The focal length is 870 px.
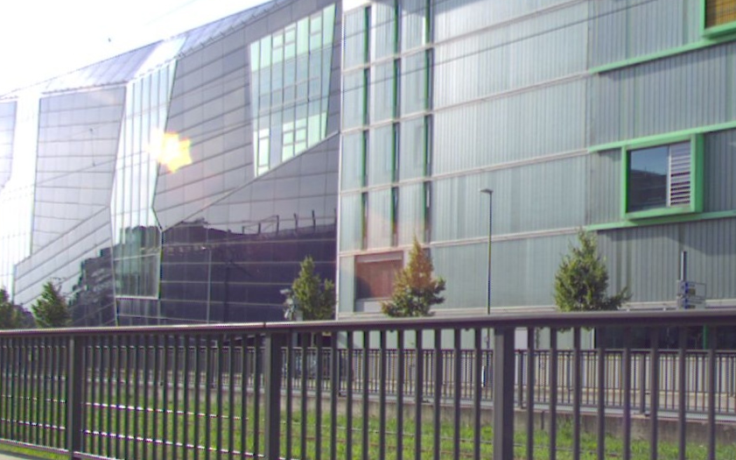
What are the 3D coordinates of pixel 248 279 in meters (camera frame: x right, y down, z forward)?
(-7.88, 3.33, 60.91)

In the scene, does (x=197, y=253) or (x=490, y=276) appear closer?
(x=490, y=276)

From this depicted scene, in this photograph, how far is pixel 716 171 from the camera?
117 feet

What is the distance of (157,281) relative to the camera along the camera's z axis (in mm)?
70250

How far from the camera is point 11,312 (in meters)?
80.9

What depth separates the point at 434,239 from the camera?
48.1m

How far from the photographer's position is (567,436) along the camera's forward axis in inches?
498

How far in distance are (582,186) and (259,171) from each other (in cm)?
2670

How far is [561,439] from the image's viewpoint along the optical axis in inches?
502

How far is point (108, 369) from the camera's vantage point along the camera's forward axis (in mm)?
6292

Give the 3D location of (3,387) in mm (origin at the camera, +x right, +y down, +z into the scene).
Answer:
(-2987, 1289, 7646)

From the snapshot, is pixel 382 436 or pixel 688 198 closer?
pixel 382 436

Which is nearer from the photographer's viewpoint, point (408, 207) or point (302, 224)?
point (408, 207)

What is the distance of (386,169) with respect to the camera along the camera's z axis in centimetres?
5141

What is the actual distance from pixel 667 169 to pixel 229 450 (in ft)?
96.7

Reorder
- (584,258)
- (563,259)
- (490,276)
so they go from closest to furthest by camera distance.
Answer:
1. (584,258)
2. (563,259)
3. (490,276)

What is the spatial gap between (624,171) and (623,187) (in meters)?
0.70

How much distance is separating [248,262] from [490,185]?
71.6 ft

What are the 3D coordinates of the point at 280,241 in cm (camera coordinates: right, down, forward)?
(-553, 78, 5875)

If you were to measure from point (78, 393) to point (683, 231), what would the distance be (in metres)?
33.8

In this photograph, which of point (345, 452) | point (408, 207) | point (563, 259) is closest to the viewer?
point (345, 452)

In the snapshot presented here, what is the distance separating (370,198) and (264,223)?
34.2 ft

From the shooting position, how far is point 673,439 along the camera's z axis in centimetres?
1217
